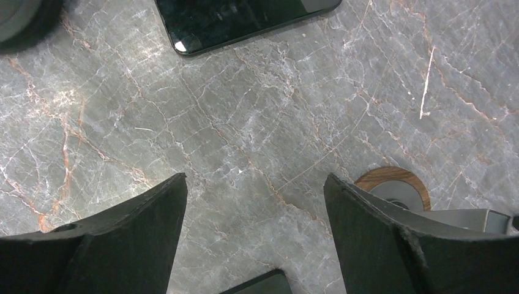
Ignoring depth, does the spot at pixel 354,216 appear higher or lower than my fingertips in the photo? Lower
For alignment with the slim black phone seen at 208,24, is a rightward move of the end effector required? Nope
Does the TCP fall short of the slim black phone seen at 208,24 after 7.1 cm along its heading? Yep
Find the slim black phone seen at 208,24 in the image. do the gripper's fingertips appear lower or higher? Lower
